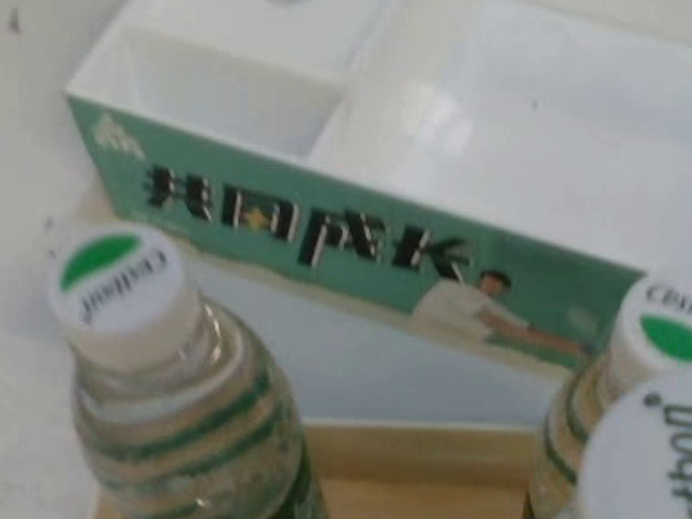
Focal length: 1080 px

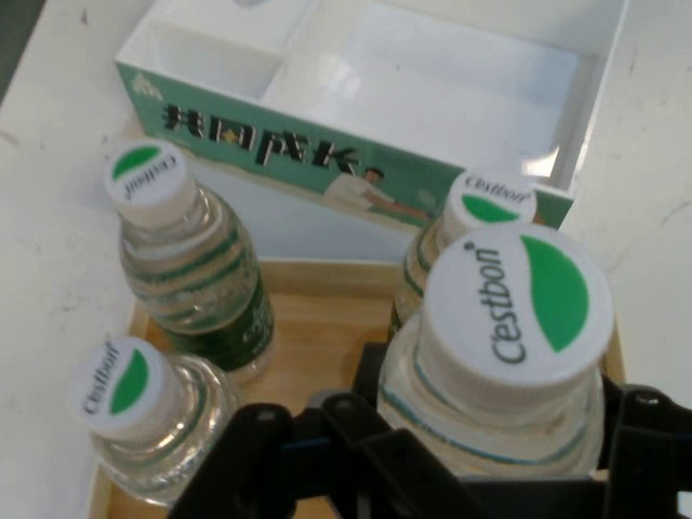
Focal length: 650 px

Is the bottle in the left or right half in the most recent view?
left
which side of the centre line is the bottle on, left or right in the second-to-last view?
left
